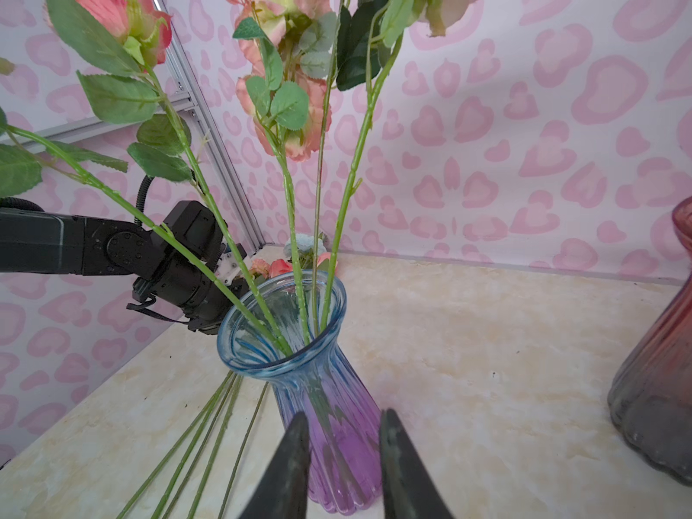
To bring the stem located at <398, 44> to the red vase located at <683, 397>, should the robot move it toward the left or the right side of the image?
Answer: right
If we drive the gripper forward 20 cm, do the fingertips go past the point where they'd be even with the purple vase located at <352, 489>? Return a boolean.
Answer: true
Is the gripper horizontally offset to the right of the purple vase located at <352, 489>? Return a boolean.
Answer: false
